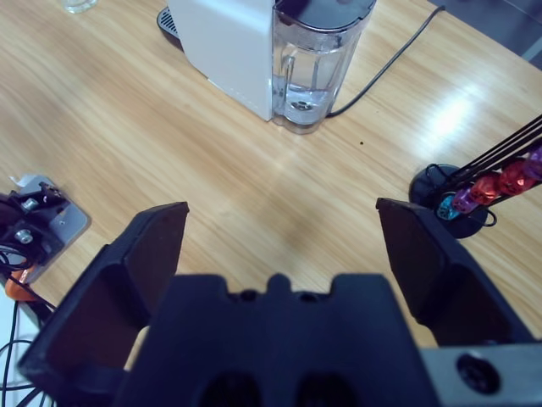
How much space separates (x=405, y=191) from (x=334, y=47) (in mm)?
219

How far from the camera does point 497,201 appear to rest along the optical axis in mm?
265

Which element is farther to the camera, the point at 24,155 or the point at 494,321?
the point at 24,155

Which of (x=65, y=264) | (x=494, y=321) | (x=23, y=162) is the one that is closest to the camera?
(x=494, y=321)

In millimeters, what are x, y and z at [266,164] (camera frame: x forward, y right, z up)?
(369, -17, 74)

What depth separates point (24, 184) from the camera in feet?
1.110

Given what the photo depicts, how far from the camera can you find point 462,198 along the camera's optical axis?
28.7cm

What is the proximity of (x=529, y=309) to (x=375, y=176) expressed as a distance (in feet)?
0.881

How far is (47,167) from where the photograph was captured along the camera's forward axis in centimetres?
35.3

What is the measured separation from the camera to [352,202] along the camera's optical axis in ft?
1.173

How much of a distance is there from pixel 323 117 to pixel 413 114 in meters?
0.155

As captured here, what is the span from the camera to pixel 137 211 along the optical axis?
0.342 m

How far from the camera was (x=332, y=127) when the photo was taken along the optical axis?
39.0cm

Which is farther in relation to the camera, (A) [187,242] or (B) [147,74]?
(B) [147,74]

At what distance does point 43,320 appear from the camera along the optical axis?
0.294 metres

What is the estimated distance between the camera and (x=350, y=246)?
0.340m

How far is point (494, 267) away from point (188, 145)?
463 millimetres

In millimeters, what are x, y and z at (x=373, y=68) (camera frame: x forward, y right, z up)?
(423, 160, 249)

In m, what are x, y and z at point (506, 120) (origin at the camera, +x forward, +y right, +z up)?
(0.404, 0.376, 0.156)

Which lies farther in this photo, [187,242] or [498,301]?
[187,242]

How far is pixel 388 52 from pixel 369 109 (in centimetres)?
12.8

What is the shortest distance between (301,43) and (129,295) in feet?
0.855

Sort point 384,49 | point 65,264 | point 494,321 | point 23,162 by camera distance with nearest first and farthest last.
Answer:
point 494,321
point 65,264
point 23,162
point 384,49
